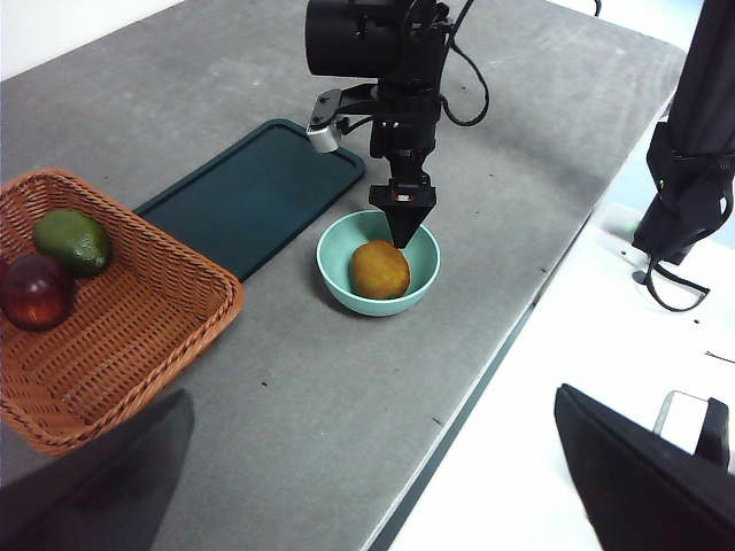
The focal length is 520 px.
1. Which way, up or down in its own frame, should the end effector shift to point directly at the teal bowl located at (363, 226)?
Down
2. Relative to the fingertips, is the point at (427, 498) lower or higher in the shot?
Lower
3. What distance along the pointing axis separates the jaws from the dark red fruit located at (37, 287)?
31.5 cm
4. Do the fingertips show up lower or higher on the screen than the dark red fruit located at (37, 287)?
Lower
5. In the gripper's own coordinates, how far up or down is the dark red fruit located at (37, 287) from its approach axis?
9.7 cm down
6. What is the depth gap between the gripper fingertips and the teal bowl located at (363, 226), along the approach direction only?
42.4 cm
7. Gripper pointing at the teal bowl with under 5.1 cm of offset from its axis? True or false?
False
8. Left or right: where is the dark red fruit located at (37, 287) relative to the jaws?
Left
